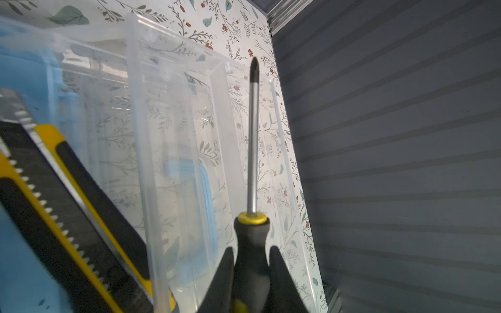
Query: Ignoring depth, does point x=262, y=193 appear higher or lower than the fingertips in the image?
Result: In the image, point x=262, y=193 appears higher than the fingertips.
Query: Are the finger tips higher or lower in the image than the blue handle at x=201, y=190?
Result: The finger tips are lower in the image.
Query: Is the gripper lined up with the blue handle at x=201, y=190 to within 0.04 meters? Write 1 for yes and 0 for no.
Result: 0
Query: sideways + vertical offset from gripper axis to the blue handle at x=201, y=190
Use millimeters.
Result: It's 64 millimeters left and 57 millimeters down in the gripper's frame.
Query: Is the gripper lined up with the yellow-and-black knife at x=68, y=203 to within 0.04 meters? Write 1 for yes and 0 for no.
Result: 0
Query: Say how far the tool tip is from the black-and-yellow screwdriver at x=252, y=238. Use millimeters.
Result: I'd put it at 21 millimeters.
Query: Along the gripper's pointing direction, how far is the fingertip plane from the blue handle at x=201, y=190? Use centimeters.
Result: About 13.4 centimeters.
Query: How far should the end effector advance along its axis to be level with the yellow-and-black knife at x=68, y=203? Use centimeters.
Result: 1.0 centimeters along the approach axis.
